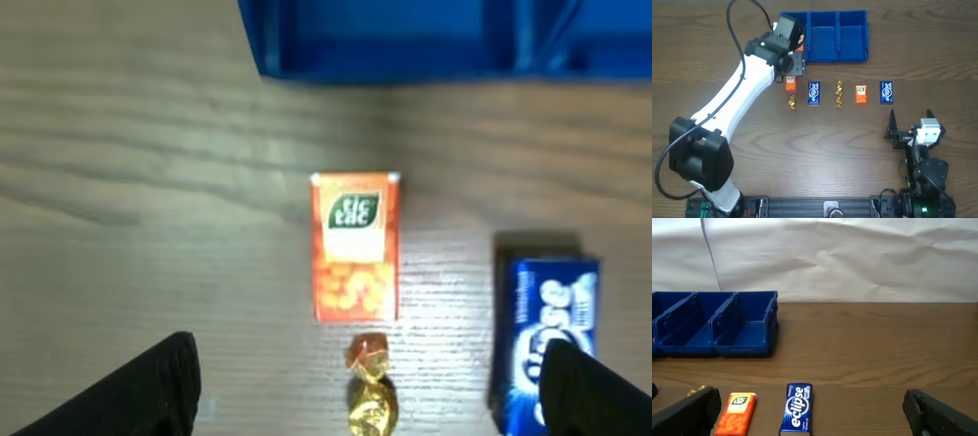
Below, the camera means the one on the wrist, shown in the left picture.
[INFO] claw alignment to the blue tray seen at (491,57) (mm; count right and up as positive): 44, 33
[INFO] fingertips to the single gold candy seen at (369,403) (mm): 132
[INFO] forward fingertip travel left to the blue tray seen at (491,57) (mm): 132
